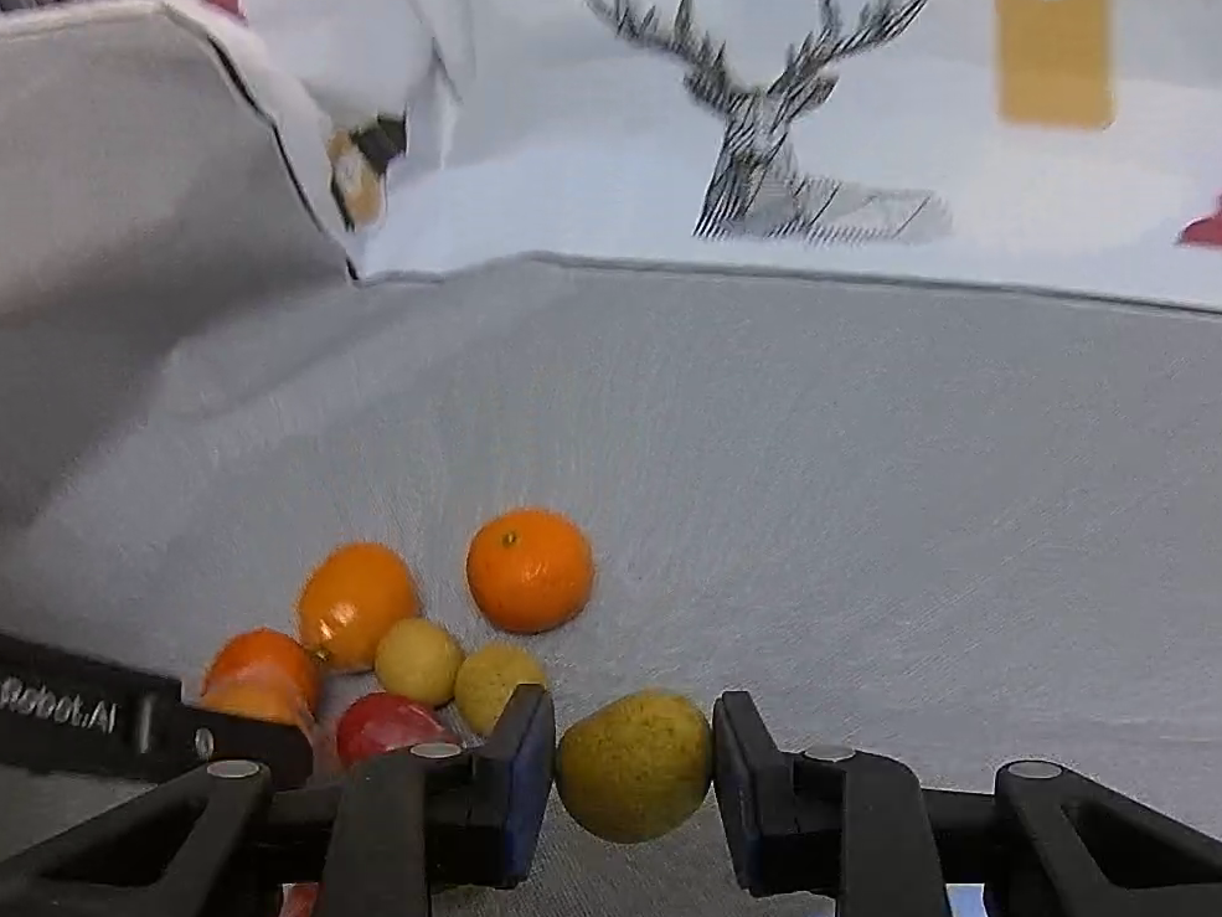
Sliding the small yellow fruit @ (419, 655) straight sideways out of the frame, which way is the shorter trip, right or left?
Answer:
left
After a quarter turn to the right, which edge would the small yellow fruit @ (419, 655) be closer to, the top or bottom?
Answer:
top
